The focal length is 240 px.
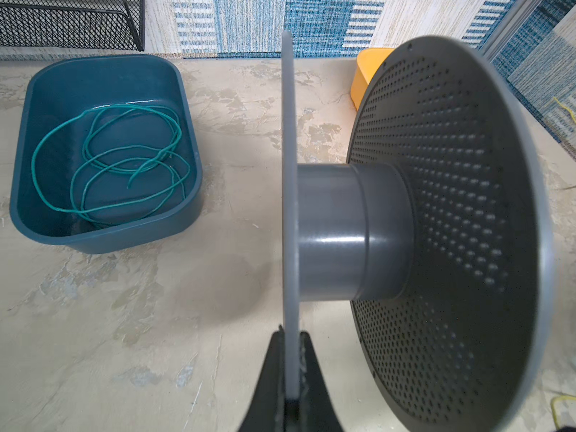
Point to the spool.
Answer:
(335, 228)

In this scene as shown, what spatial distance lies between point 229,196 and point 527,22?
0.792m

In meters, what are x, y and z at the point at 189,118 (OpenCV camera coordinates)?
(-0.118, -0.109, 0.289)

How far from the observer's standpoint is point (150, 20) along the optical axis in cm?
40.6

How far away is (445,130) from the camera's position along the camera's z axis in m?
0.090

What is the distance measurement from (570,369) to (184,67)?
68.2 cm

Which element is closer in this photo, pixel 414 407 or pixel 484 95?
pixel 484 95

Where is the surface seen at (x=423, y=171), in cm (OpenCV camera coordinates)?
(5.9, -1.8, 10.2)

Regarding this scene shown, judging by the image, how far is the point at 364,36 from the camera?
0.524 metres

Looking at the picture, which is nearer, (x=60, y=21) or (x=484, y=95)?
(x=484, y=95)

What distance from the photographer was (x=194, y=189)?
0.817ft

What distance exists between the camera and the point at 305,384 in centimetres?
6.8

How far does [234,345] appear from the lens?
0.253 meters

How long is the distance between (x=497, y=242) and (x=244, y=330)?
24.2 cm

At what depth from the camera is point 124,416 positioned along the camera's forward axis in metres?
0.219

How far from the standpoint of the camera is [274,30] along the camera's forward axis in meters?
0.468

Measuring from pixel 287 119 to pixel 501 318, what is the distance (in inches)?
3.29

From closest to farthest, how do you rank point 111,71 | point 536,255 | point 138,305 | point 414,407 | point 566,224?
point 536,255
point 414,407
point 138,305
point 111,71
point 566,224
